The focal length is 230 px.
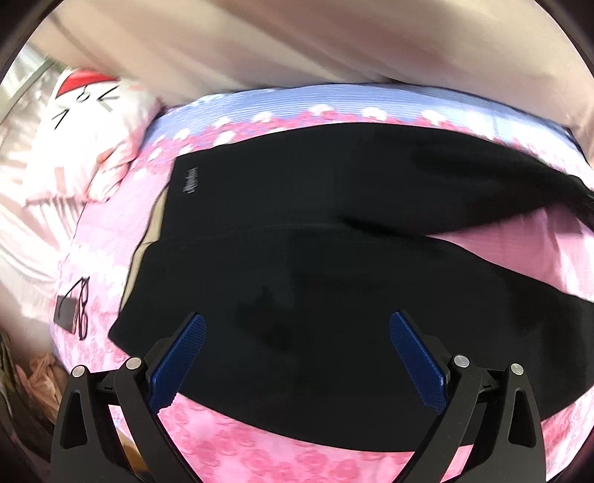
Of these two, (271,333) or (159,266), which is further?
(159,266)

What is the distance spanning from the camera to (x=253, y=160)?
0.295 m

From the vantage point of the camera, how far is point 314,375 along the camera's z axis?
7.21 inches

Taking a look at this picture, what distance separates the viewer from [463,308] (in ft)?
0.568

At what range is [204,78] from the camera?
378 millimetres

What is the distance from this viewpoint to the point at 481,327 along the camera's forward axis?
16.1 cm

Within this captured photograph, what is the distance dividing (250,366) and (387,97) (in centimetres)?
46.6

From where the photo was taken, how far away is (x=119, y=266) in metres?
0.311

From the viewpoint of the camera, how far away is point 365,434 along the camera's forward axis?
5.94 inches

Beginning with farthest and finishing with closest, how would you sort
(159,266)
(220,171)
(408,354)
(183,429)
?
(220,171) → (159,266) → (183,429) → (408,354)

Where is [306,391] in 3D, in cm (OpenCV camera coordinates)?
(0.7, 12.8, 17.9)

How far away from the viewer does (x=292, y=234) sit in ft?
0.776

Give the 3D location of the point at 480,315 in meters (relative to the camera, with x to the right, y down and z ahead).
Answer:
(0.179, 0.065, 0.165)

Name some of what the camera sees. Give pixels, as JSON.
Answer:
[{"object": "dark phone", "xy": [72, 308]}, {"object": "white cartoon pillow", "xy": [89, 126]}]

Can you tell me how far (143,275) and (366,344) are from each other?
0.292 meters

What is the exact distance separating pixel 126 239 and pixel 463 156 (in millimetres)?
538

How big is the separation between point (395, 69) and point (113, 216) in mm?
626

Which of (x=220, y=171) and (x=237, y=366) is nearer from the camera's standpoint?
(x=237, y=366)
